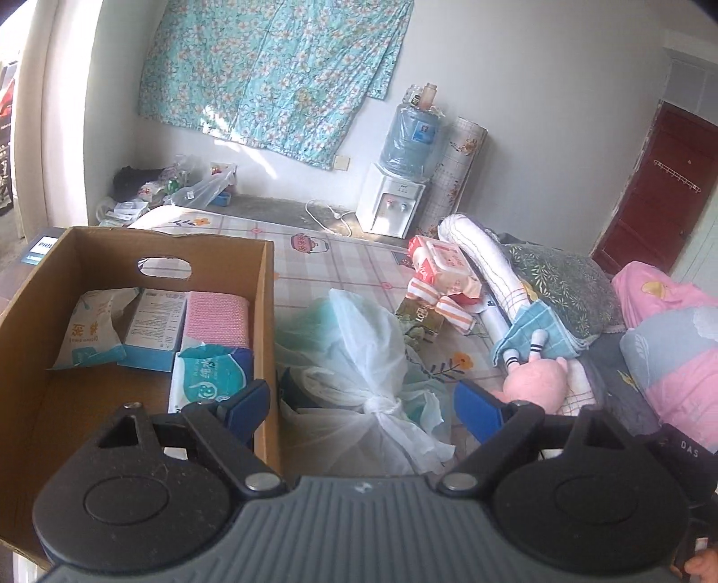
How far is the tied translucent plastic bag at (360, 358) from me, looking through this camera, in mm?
301 millimeters.
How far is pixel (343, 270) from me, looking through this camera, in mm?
606 millimeters.
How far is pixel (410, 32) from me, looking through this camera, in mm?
1330 millimeters.
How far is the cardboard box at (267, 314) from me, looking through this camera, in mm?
295 millimeters.
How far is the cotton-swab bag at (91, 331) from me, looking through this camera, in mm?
289 millimeters.
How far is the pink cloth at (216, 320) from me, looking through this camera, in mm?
377 millimeters.
